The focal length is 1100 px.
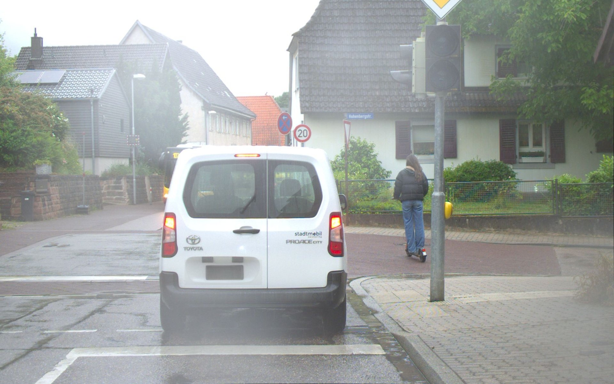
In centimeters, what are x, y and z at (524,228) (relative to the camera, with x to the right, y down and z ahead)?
(522, 95, 2608)

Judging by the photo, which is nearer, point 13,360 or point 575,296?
point 13,360

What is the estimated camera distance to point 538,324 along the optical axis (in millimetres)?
10270

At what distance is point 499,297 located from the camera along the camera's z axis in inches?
509

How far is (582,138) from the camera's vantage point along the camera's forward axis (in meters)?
36.8

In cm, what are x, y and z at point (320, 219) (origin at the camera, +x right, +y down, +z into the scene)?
(14, 28, 1005)

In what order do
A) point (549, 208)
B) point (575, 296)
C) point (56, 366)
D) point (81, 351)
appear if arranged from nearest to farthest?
1. point (56, 366)
2. point (81, 351)
3. point (575, 296)
4. point (549, 208)

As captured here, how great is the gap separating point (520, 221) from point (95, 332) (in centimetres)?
1707

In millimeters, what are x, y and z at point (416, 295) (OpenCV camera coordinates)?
(1371, 1316, 13498)

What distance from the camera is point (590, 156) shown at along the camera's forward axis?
3677cm

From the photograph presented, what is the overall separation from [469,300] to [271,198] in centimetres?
384

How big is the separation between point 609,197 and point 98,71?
36.2 meters

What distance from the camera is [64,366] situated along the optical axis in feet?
29.0

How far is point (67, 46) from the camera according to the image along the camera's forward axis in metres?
69.3

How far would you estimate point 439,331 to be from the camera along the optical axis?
406 inches

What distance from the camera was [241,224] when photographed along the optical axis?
9.99 meters

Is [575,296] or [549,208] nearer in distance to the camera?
[575,296]

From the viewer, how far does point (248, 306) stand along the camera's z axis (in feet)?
32.5

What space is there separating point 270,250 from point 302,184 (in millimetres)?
673

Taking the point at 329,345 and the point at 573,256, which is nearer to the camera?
the point at 329,345

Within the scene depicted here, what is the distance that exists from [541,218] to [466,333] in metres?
16.5

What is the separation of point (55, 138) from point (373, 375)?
32.9 meters

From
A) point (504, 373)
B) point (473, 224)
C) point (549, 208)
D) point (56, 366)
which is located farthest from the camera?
point (549, 208)
